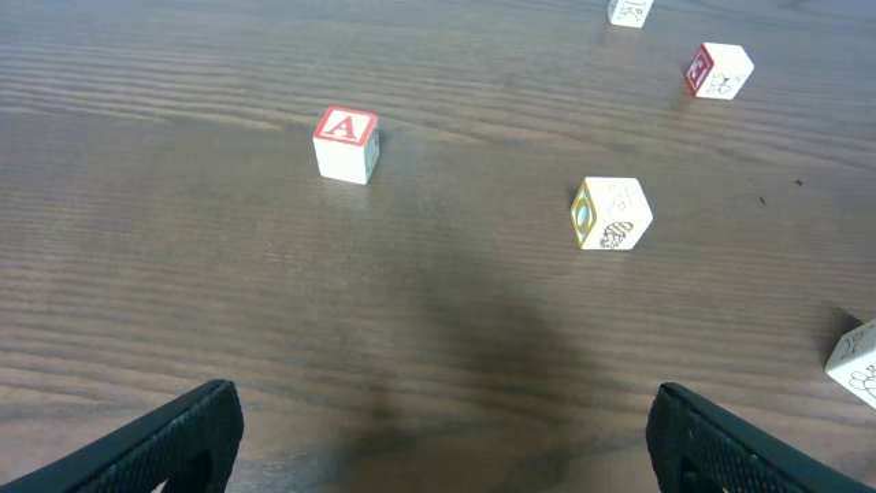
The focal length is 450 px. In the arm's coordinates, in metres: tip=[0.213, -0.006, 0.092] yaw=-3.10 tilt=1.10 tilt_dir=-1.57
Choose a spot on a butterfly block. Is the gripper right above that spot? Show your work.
Butterfly block: pixel (612, 217)
Spot straight below the gripper: (419, 484)
Gap right in the picture ~ 0.095 m
Gap up in the picture ~ 0.120 m
Picture right, in the arm's axes = (cos(yaw), sin(yaw)) = (cos(-3.10), sin(-3.10)) = (-0.999, -0.042)
Picture up, in the arm's axes = (-sin(yaw), cos(yaw)) = (0.042, -0.999)
Move = gap right * picture right + gap up * picture up = 0.095 * (-0.999, -0.042) + 0.120 * (0.042, -0.999) = (-0.090, -0.124) m
New position = tip + move = (0.213, -0.006) + (-0.090, -0.124) = (0.123, -0.130) m
Distance to move = sqrt((-0.090)**2 + (-0.124)**2) = 0.153 m
Lined up (within 0.02 m)? 0.153 >= 0.02, so no
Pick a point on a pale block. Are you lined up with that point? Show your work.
Pale block: pixel (345, 136)
Spot straight below the gripper: (419, 484)
Gap right in the picture ~ -0.048 m
Gap up in the picture ~ 0.169 m
Picture right, in the arm's axes = (cos(yaw), sin(yaw)) = (cos(-3.10), sin(-3.10)) = (-0.999, -0.042)
Picture up, in the arm's axes = (-sin(yaw), cos(yaw)) = (0.042, -0.999)
Move = gap right * picture right + gap up * picture up = -0.048 * (-0.999, -0.042) + 0.169 * (0.042, -0.999) = (0.055, -0.167) m
New position = tip + move = (0.213, -0.006) + (0.055, -0.167) = (0.268, -0.173) m
Distance to move = sqrt(0.055**2 + (-0.167)**2) = 0.176 m
Lined up (within 0.02 m)? 0.176 >= 0.02, so no
